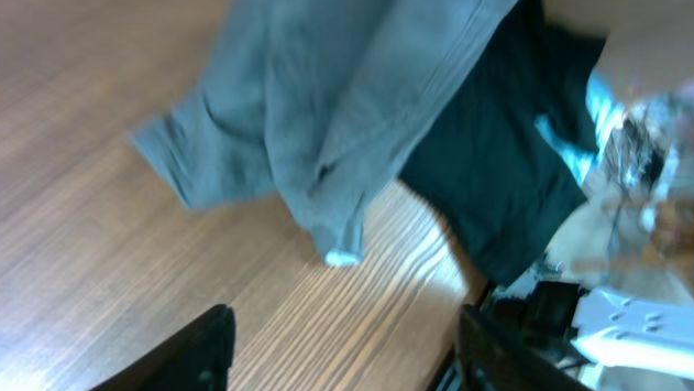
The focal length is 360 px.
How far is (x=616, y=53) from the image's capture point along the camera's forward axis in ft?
2.03

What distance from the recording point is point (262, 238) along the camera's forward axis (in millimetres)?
439

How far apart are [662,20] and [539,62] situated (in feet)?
0.57

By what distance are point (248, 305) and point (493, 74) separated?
1.707 feet

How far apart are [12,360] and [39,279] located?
3.02 inches

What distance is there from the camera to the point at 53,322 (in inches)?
14.09

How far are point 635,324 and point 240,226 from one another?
0.42m

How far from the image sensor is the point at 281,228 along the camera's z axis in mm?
448

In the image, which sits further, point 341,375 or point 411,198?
point 411,198

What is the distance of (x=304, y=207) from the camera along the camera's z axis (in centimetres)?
42.2

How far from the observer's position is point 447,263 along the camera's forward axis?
1.684ft

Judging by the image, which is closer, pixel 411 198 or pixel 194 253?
pixel 194 253

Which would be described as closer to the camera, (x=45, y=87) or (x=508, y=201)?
(x=45, y=87)

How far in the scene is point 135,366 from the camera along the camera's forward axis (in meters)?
0.06

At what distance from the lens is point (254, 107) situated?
17.41 inches

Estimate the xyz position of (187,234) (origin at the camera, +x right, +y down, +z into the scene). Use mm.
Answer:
(-185, 45, 413)

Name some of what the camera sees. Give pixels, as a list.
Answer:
- pants [326,119]

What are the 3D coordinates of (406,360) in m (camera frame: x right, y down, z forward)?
(0.078, 0.216, 0.465)
